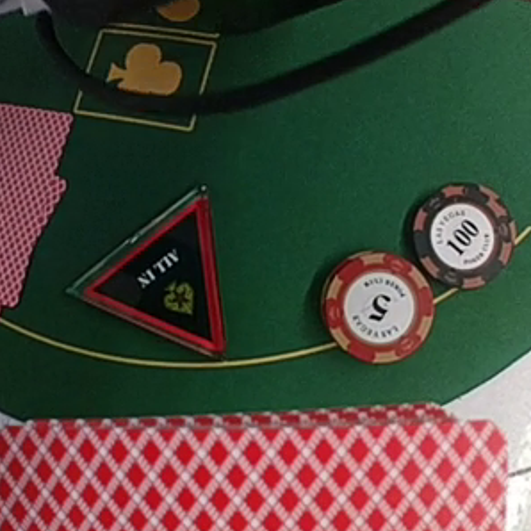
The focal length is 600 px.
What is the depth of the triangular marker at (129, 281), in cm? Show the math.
Real size ≈ 6.1 cm
Endpoints: (69, 289), (216, 271)
Size in the image = √((216 - 69)² + (289 - 271)²) = 148 px
Distance = focal length · real size / size in the image = 600 · 6.1 / 148 = 24.7 cm
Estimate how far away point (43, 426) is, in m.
0.066
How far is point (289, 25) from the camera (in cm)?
24.2
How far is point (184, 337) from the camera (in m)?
0.231
